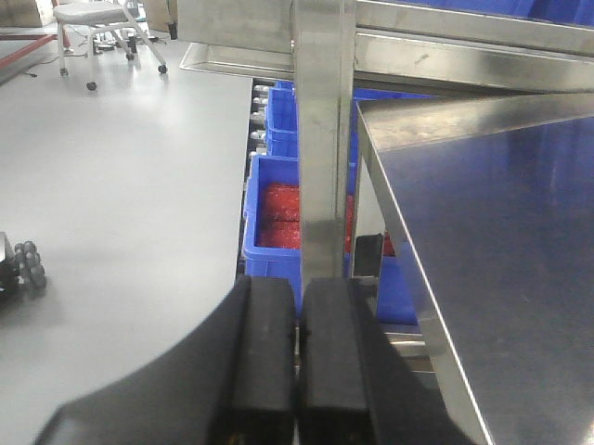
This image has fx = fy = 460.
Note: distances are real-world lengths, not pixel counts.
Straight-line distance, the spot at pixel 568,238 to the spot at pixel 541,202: 48 millimeters.
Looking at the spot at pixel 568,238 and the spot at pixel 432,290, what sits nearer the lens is the spot at pixel 432,290.
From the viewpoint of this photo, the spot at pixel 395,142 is 450 millimeters away.
